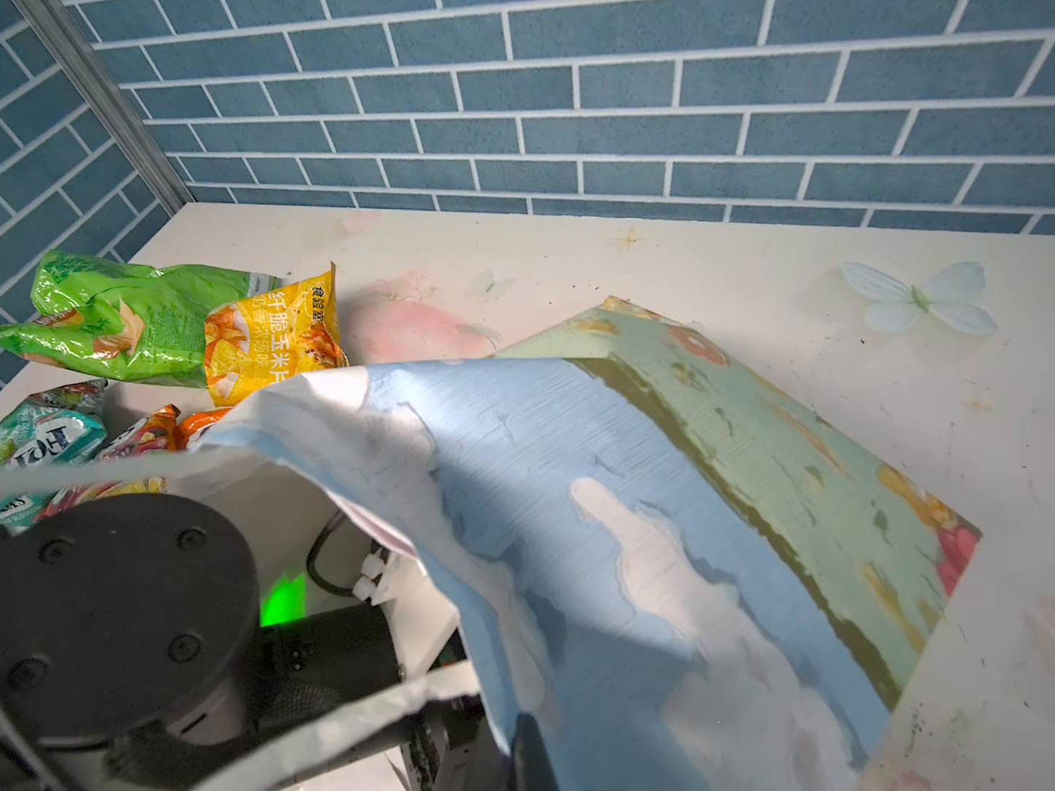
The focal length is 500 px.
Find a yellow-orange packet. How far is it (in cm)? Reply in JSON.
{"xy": [273, 335], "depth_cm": 43.8}
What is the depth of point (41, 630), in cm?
9.5
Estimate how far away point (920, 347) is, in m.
0.38
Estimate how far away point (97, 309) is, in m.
0.46
